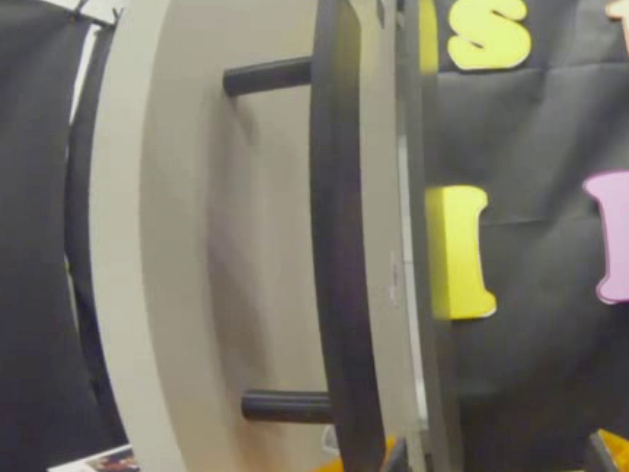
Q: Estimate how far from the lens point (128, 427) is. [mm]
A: It's about 104mm away.
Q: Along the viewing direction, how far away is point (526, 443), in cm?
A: I'd estimate 78.1cm.
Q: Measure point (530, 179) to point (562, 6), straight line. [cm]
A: Around 48.4cm, point to point.
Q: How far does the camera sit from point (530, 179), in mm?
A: Depth: 824mm.
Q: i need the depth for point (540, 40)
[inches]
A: Approximately 33.1in.
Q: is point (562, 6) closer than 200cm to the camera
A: Yes
